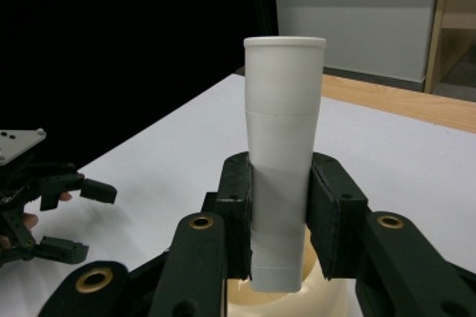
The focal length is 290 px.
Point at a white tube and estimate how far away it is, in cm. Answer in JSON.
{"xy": [283, 57], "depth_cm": 7.9}
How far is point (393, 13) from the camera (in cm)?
129.2
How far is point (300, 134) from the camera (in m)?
0.09
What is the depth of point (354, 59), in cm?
152.7
